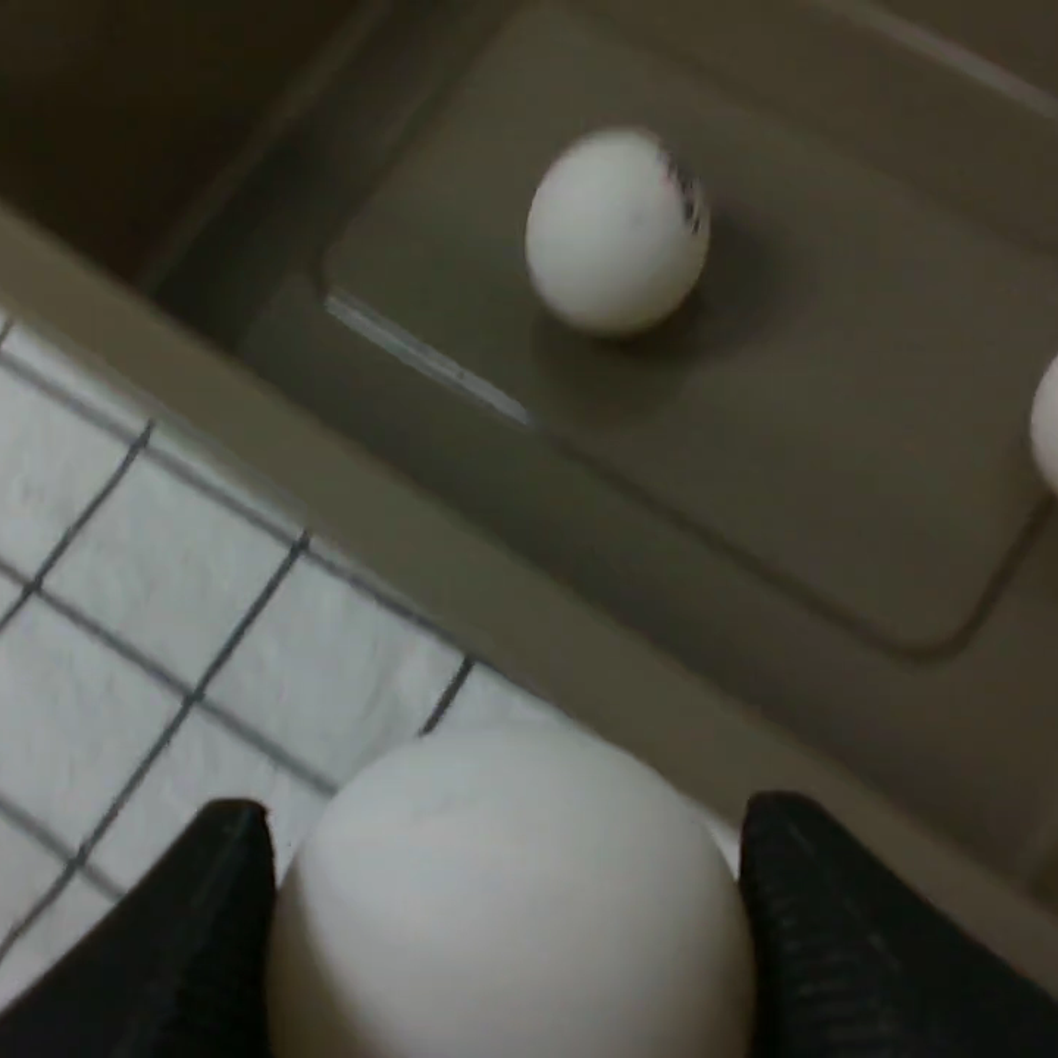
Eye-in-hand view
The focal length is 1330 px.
Input: the ball seen at (617, 229) how wide
Round it.
Output: About 4 centimetres.
Input: In this picture, how far from the camera is the ball seen at (617, 229)? Round it.
Output: About 28 centimetres.
